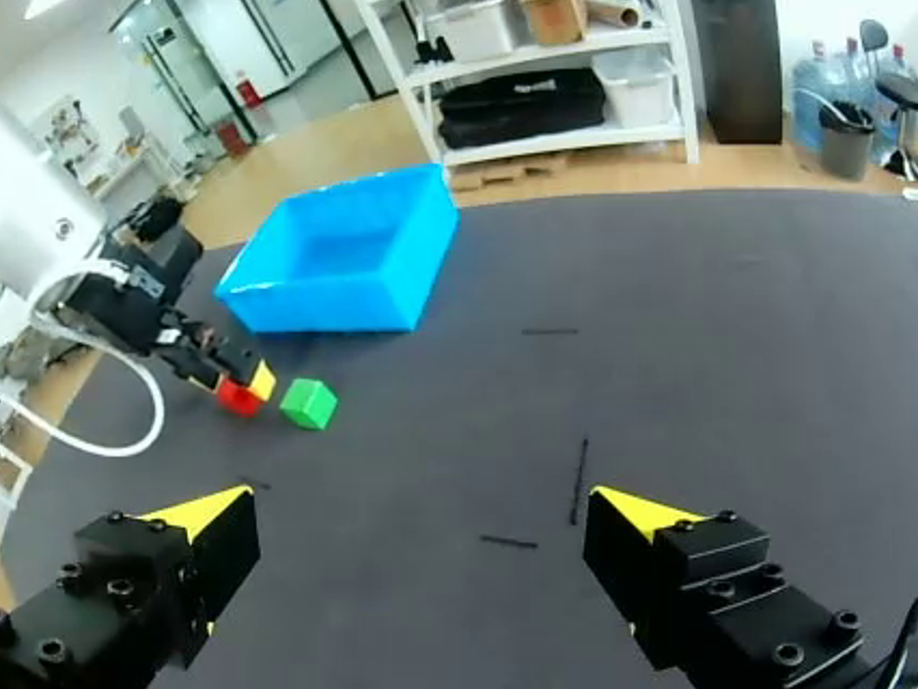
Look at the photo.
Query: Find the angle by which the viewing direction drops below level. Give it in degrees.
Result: 46°
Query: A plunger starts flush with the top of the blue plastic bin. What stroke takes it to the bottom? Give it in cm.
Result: 7.1 cm
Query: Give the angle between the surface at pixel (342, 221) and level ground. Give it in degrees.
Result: 84°
